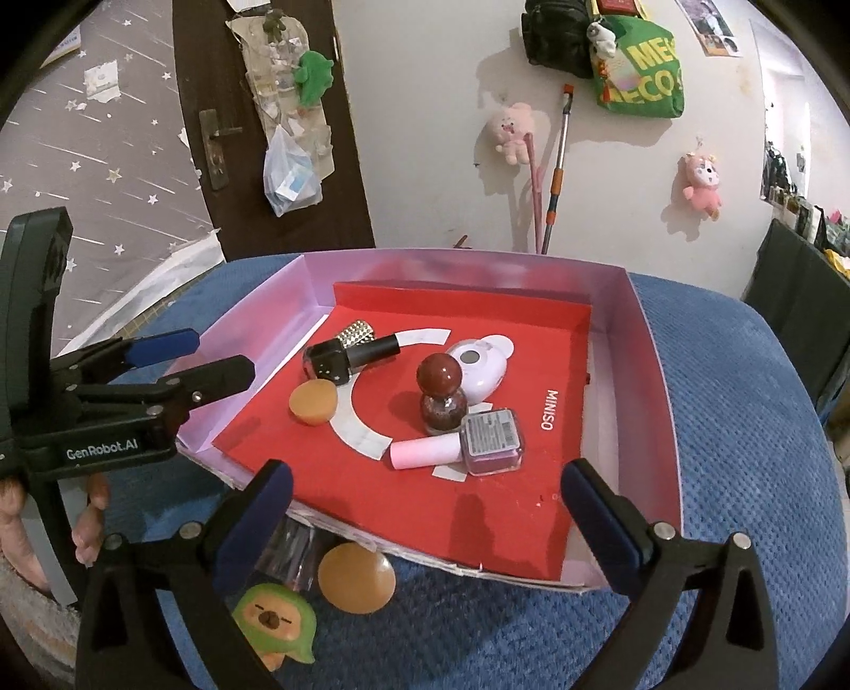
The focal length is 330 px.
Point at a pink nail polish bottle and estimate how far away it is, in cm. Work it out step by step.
Pixel: (488, 444)
Edge pixels: (390, 461), (521, 436)
Span in the image = sqrt((521 - 390)^2 + (461 - 436)^2) = 133 px
True span ≈ 7.7 cm
Distance from the camera = focal length * true span / span in the image = 330 * 7.7 / 133 = 19.1 cm
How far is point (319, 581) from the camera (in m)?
0.13
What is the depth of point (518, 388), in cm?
22.8
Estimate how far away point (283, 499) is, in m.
0.10
